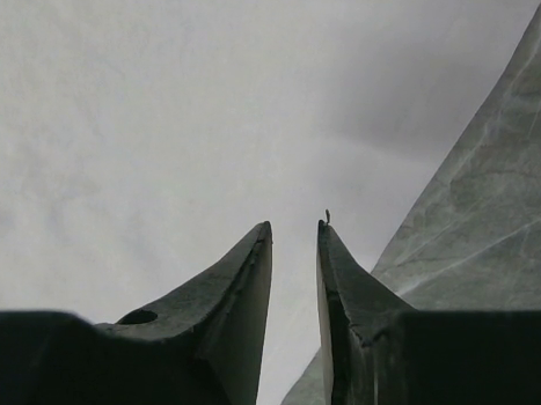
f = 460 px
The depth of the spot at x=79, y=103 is 18.1 cm.
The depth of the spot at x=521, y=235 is 22.1 cm.
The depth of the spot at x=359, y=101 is 17.9 cm.
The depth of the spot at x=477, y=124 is 18.4 cm.
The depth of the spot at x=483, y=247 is 22.6 cm.
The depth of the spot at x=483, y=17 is 15.8 cm.
